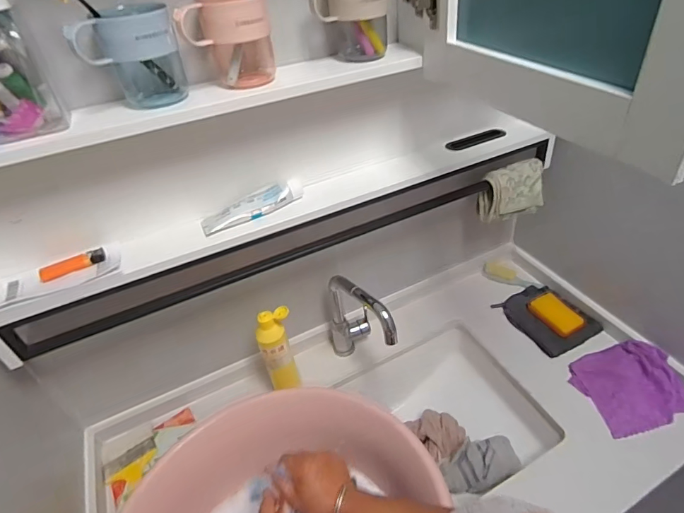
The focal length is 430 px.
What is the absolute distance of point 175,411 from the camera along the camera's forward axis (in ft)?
2.925

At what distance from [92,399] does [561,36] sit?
0.998 m

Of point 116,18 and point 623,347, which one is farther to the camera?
point 623,347

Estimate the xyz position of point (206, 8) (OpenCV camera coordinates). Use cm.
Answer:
(-15.8, -29.3, 52.2)

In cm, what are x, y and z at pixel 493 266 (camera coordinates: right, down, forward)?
(39.4, 2.7, 108.6)

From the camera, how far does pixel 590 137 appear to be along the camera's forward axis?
0.411m

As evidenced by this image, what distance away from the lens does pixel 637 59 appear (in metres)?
0.348

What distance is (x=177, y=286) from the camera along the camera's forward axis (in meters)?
0.853

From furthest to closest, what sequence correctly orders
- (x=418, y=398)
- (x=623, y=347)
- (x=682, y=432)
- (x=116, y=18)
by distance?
(x=418, y=398), (x=623, y=347), (x=682, y=432), (x=116, y=18)

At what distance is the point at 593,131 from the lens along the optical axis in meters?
0.406

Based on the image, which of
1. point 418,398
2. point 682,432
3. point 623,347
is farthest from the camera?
point 418,398

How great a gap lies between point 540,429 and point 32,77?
3.128 feet

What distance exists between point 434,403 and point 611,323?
42.3 cm

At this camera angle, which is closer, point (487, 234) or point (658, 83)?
point (658, 83)

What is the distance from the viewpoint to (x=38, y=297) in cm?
60.1

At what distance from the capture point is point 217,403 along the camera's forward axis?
35.32 inches

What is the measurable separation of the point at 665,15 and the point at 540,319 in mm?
738

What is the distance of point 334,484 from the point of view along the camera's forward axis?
1.750 feet

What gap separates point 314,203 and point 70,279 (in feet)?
1.193

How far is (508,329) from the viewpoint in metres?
0.944

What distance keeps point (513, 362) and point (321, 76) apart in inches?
26.48

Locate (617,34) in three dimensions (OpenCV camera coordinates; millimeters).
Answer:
(247, -198, 367)
